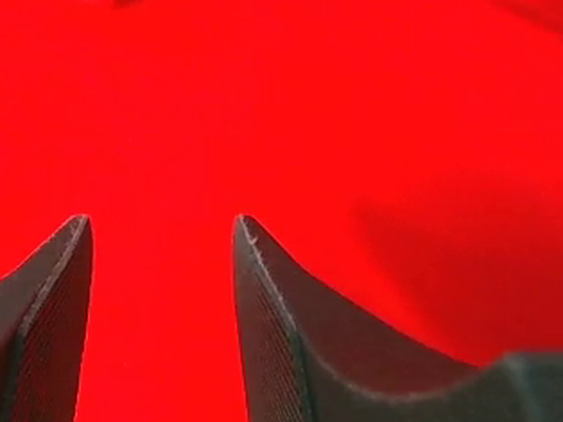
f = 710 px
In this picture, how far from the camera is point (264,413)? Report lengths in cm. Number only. 10.3
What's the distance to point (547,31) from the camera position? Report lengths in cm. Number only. 14.7
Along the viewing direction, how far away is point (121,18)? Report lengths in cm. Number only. 22.5
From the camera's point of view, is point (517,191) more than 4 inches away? yes
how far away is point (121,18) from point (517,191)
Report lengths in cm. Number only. 13.6
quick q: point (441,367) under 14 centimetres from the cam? yes
